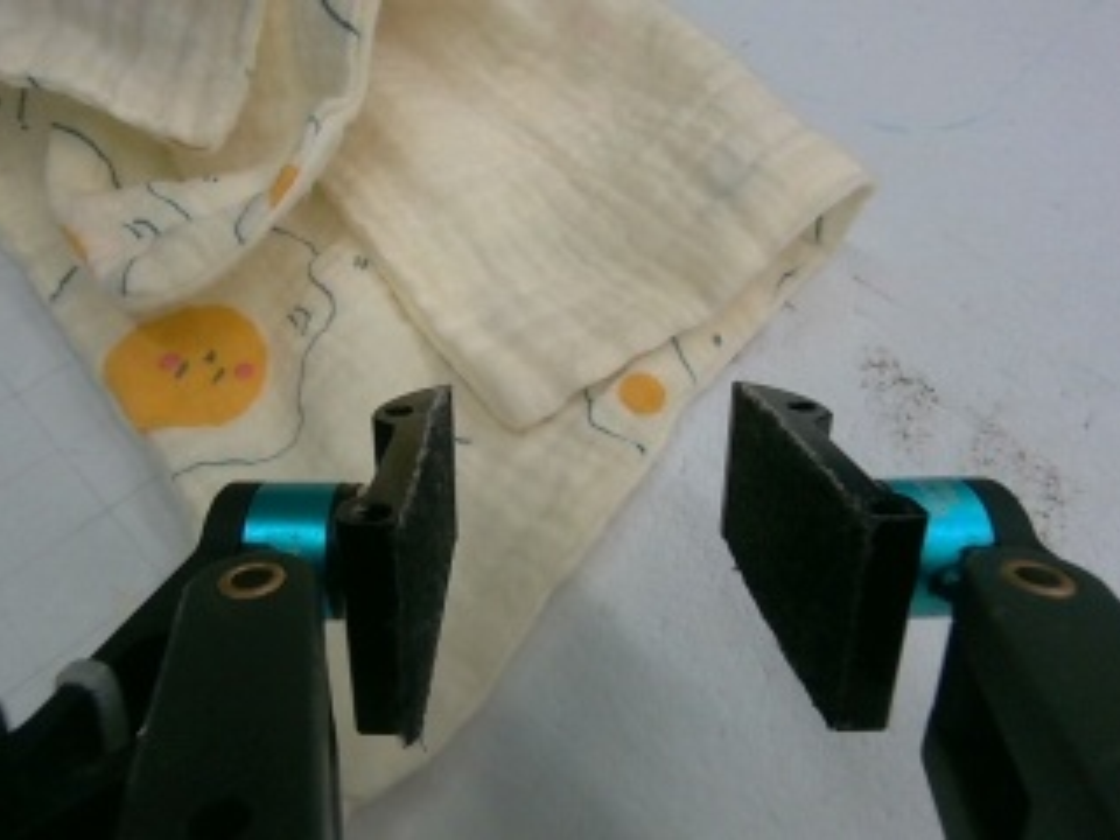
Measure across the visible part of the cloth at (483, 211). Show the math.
True span: about 15.3 cm
Edge pixels: (136, 429), (730, 57)
Span in pixels = sqrt((730 - 136)^2 + (429 - 57)^2) = 701 px
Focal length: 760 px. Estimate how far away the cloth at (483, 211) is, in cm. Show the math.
Distance = focal length * true span / span in pixels = 760 * 15.3 / 701 = 16.6 cm
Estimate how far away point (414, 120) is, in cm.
18.7
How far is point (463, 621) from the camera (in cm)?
13.4
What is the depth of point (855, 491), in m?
0.07
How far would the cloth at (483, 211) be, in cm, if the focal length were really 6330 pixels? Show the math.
Distance = focal length * true span / span in pixels = 6330 * 15.3 / 701 = 138.2 cm
